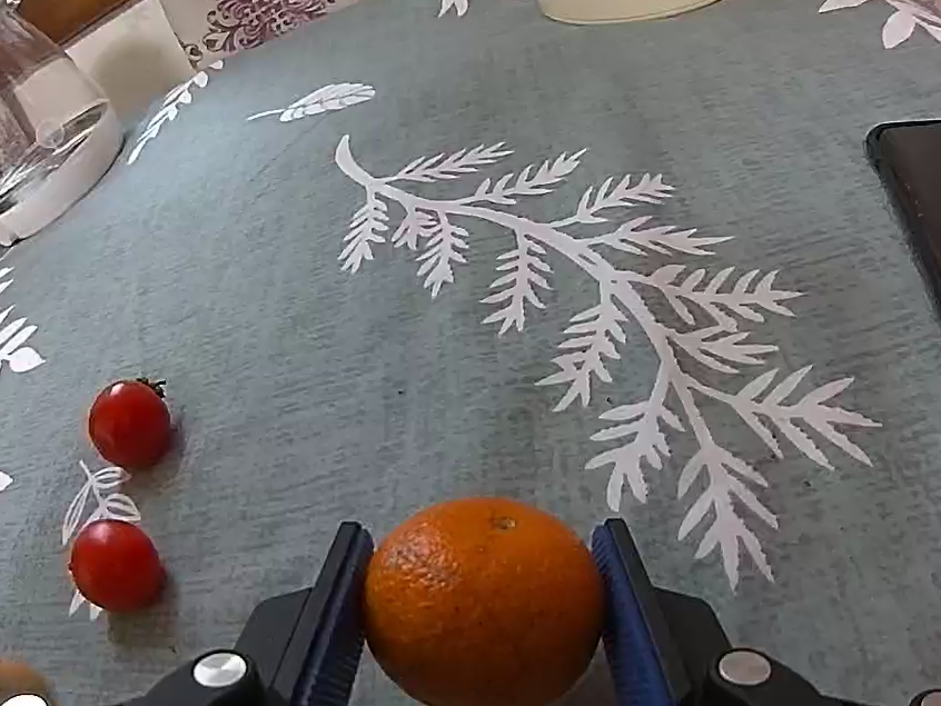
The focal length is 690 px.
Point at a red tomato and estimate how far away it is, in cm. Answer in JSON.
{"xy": [114, 566], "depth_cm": 16.2}
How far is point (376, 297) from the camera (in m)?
0.227
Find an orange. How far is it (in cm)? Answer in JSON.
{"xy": [485, 602], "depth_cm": 9.6}
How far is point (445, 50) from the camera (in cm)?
36.9
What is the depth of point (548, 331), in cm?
19.1
